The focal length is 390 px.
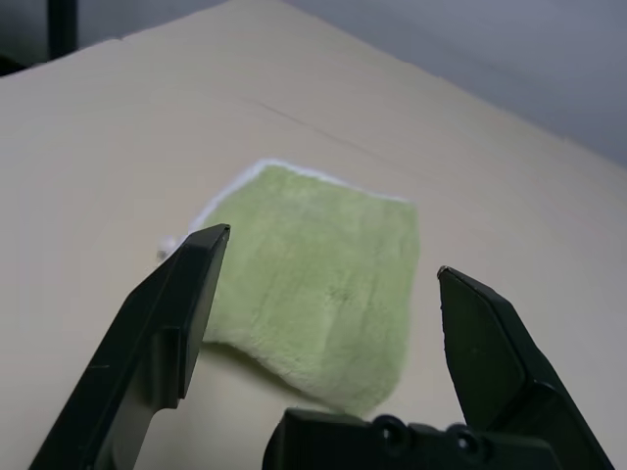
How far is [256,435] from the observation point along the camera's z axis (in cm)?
18.2

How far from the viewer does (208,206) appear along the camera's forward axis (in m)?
0.266

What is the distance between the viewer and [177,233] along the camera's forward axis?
0.244 m

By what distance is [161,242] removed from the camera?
0.235 meters

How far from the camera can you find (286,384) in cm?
20.4
